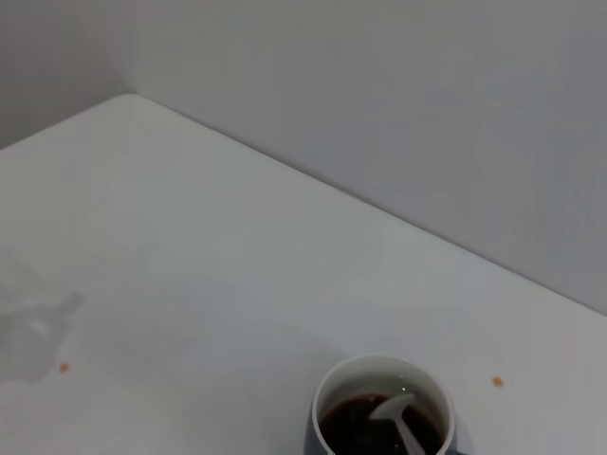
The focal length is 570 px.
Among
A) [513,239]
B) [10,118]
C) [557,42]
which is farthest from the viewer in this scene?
[10,118]

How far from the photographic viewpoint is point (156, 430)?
408mm

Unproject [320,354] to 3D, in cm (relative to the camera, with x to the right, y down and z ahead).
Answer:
(0.8, 9.9, 45.2)

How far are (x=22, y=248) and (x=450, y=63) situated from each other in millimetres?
422

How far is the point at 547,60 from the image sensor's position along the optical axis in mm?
367

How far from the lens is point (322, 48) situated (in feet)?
1.58

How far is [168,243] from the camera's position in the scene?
55.1 cm

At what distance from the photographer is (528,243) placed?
18.82 inches

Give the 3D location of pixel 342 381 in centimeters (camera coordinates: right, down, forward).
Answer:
(2.0, 9.1, 34.3)

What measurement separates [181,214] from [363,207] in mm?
185

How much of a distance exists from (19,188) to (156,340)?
27.8 centimetres

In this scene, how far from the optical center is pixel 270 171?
0.63 meters

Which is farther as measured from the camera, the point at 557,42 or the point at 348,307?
the point at 348,307

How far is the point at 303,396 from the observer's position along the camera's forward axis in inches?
16.76

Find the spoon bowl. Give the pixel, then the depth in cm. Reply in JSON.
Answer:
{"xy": [395, 410], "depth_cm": 34.5}

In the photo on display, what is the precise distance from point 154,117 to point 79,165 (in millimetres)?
119

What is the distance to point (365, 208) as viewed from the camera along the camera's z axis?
582 millimetres
